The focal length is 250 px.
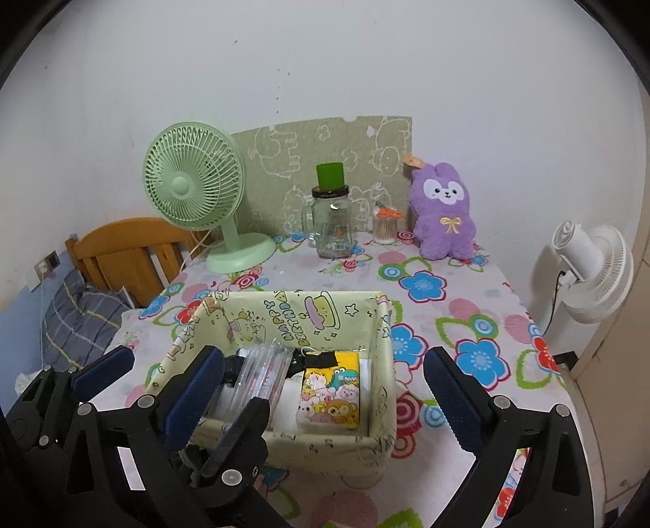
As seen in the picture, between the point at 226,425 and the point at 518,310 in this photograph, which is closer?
the point at 226,425

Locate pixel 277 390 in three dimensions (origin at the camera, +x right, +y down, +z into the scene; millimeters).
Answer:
(-43, 105, 215)

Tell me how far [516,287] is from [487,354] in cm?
55.9

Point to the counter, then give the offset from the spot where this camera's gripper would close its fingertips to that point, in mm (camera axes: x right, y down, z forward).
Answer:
(459, 293), offset (223, -12, 240)

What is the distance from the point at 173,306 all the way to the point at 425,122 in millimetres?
659

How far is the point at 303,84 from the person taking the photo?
43.4 centimetres

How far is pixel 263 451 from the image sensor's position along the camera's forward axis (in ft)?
0.262

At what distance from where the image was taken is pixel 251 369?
22.5 centimetres

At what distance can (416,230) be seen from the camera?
484 millimetres

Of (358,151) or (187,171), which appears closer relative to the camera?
(187,171)

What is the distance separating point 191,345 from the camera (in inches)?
8.64

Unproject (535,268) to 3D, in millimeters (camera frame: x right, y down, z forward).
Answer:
(672, -31, 581)

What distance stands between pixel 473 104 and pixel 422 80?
0.433 feet

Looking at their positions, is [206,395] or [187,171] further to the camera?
[187,171]

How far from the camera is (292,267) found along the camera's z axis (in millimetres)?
494

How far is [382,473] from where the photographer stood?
6.70 inches

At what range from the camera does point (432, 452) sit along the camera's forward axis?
178 millimetres

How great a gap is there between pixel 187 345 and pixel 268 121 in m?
0.512
